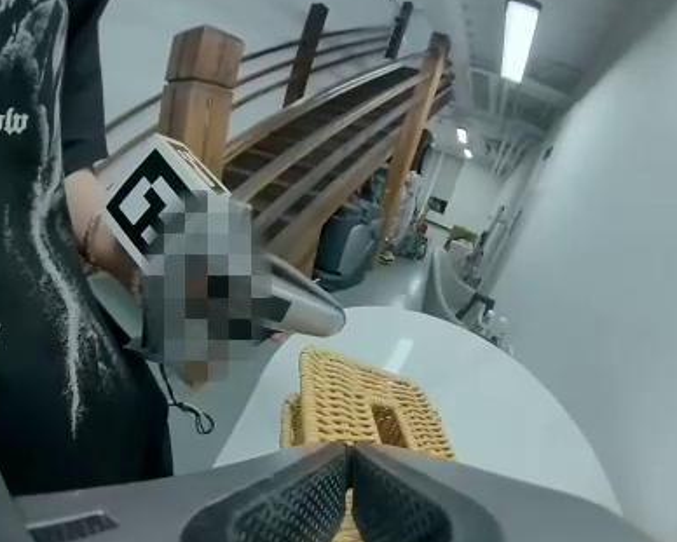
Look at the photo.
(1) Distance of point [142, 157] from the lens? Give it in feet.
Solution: approximately 0.5 ft
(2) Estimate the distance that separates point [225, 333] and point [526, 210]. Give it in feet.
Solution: approximately 11.0 ft
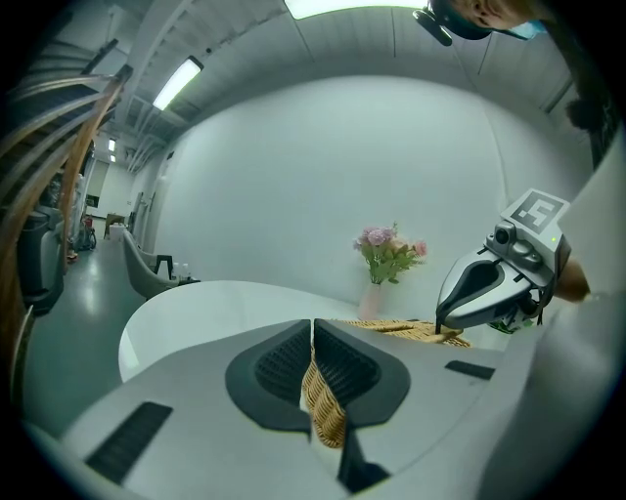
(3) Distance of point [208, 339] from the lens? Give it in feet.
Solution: approximately 0.7 ft
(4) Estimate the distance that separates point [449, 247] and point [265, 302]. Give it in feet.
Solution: approximately 2.4 ft
